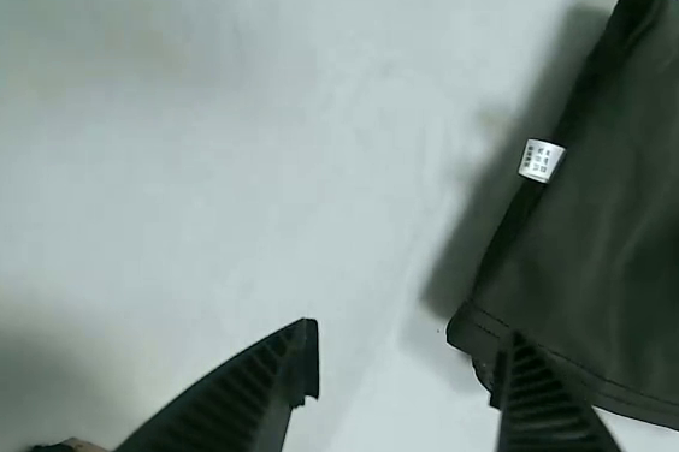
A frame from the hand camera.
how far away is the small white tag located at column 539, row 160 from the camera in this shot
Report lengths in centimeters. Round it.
21
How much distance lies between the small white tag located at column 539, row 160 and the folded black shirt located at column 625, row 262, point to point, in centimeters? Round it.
7
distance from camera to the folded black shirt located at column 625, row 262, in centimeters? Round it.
24
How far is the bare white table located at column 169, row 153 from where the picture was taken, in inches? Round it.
9
